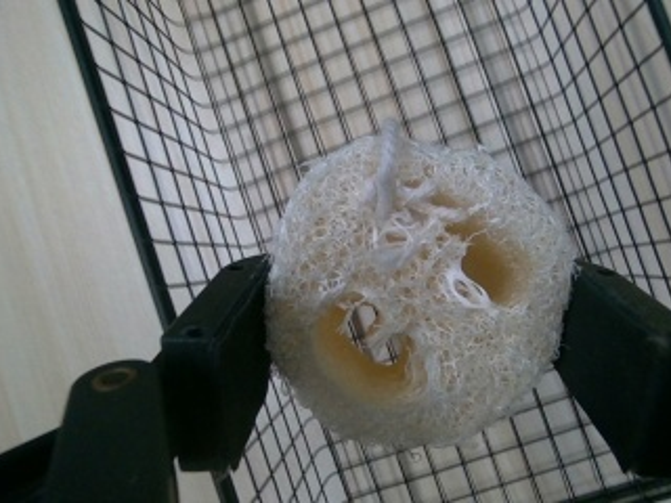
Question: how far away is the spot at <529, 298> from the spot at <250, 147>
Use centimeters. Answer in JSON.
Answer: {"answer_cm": 15.3}

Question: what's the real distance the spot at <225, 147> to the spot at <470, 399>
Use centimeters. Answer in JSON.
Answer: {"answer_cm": 16.3}

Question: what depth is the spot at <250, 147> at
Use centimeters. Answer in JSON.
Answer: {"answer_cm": 20.4}

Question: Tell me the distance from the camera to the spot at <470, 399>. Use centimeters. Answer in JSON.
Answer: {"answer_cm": 8.0}

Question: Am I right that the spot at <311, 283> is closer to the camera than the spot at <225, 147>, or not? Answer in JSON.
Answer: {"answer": true}

